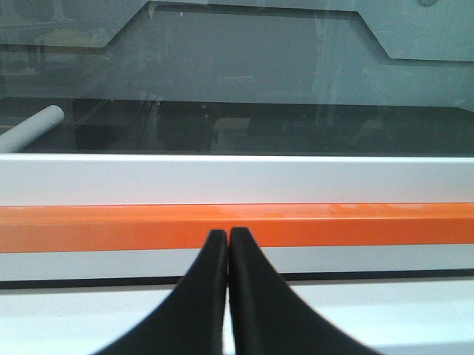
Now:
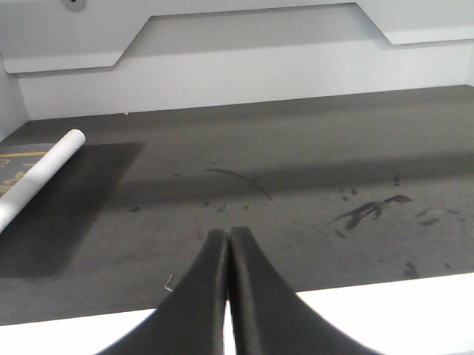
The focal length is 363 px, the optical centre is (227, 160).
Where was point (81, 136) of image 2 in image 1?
[59, 112]
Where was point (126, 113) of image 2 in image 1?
[111, 100]
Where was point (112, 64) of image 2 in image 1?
[102, 46]
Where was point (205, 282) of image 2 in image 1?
on the gripper
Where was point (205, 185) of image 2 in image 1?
hidden
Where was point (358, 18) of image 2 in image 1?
[359, 28]
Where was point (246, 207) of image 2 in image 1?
hidden
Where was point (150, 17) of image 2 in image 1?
[148, 2]
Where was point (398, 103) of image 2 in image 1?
[393, 117]
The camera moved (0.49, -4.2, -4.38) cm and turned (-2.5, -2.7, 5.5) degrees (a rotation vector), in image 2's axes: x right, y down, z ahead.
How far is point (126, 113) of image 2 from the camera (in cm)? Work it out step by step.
Match in image 1: (111, 100)
Lens distortion: small
Without the rotation = (111, 100) rotated by (2.5, 2.7, -5.5) degrees = (123, 95)
Shift in y = 95 - 113 = -18 px
Pixels from centre = 95 - 160 = -65 px
Depth = (focal length * move down - pixels from centre * move ahead) / shift = (363 * (-4.2) - (-65) * (-4.38)) / (-18) = (-1524.6 - 284.7) / (-18) = -1809.3 / (-18) = 100.5 cm
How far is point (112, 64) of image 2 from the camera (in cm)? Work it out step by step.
Match in image 1: (102, 46)
Lens distortion: small
Without the rotation = (102, 46) rotated by (2.5, 2.7, -5.5) degrees = (108, 42)
Shift in y = 42 - 64 = -22 px
Pixels from centre = 42 - 160 = -118 px
Depth = (focal length * move down - pixels from centre * move ahead) / shift = (363 * (-4.2) - (-118) * (-4.38)) / (-22) = (-1524.6 - 516.84) / (-22) = -2041.44 / (-22) = 92.8 cm
